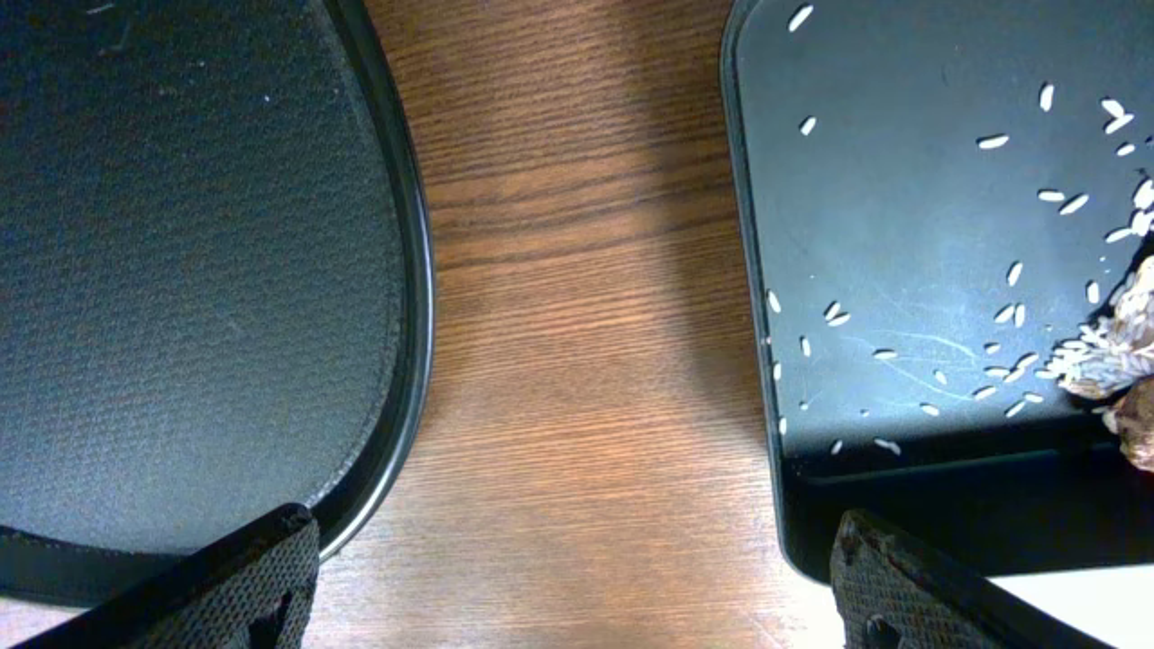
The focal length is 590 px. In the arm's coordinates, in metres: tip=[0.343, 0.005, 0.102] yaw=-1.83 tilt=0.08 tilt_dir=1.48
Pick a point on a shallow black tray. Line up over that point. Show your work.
Shallow black tray: pixel (895, 215)
Going straight down, the gripper lands at: (600, 286)
Gap right in the image ≈ 0.087 m
Gap up in the image ≈ 0.027 m
Image right, in the arm's axes = (cos(yaw), sin(yaw)) = (cos(-1.83), sin(-1.83)) = (-0.256, -0.967)
Image up, in the arm's axes = (-sin(yaw), cos(yaw)) = (0.967, -0.256)
Move = gap right × image right + gap up × image up = 0.087 × (-0.256, -0.967) + 0.027 × (0.967, -0.256) = (0.004, -0.091) m
New position = tip + move = (0.343, 0.005) + (0.004, -0.091) = (0.347, -0.086) m
Distance to move = √(0.004² + (-0.091)²) = 0.091 m
Lined up to begin with (within 0.02 m)? 0.091 ≥ 0.02, so no
